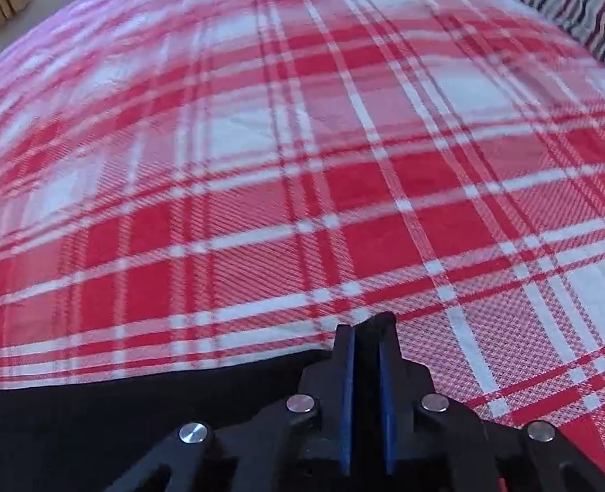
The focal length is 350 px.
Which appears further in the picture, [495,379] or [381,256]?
[381,256]

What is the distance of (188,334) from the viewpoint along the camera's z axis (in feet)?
0.53

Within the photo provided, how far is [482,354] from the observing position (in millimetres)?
128

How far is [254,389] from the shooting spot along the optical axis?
13.8cm

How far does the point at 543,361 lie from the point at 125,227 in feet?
0.79

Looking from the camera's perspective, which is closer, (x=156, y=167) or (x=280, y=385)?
(x=280, y=385)

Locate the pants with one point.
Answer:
(74,419)

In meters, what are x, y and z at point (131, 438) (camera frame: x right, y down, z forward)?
(-0.086, 0.090, 0.134)

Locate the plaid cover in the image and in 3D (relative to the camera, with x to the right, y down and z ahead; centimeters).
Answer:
(301, 136), at (-0.2, -7.0, 21.4)

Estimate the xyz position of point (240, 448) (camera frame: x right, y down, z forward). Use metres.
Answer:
(-0.016, 0.045, 0.069)

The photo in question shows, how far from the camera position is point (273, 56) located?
0.27 m

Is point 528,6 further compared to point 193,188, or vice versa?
point 528,6

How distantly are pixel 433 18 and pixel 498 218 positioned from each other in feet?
0.77

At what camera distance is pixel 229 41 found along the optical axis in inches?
11.73

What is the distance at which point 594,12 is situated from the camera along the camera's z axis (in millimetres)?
206

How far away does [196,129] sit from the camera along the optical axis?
0.777ft

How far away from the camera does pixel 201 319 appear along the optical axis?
166 mm

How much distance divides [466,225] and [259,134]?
0.465 feet

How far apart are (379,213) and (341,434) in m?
0.13
